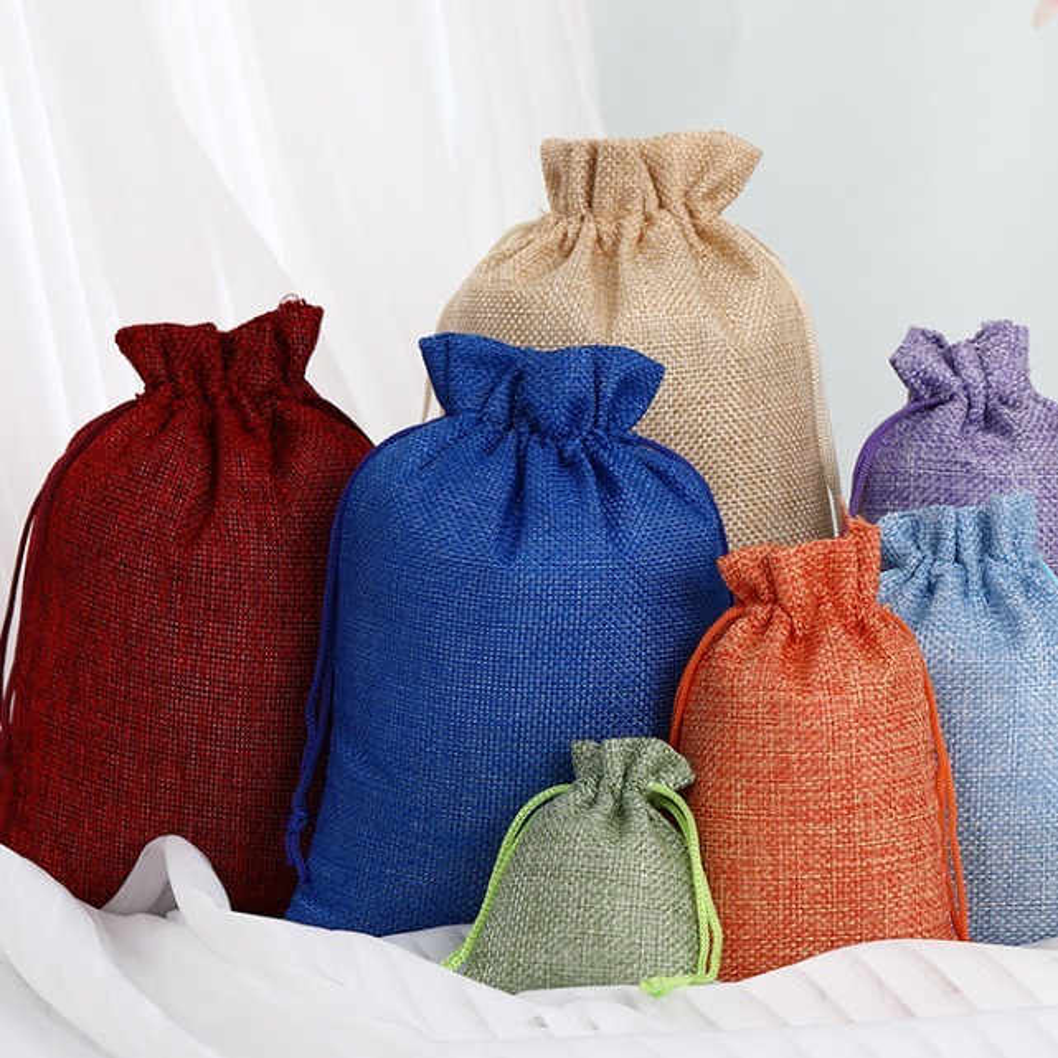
How wide must the gripper open to fit around the small green burlap pouch near [599, 880]? -> ~7.8 cm
How much length does the orange burlap drawstring bag near [817, 761] have? -> ~12.6 cm
Check whether the width of the blue burlap drawstring pouch near [491, 621] is under 8 cm. (Y/N) -> N
Range to the beige burlap drawstring bag near [674, 314]? -> ~96.3 cm
The small green burlap pouch near [599, 880] from the drawstring cord near [317, 700], distance? -> ~14.9 cm
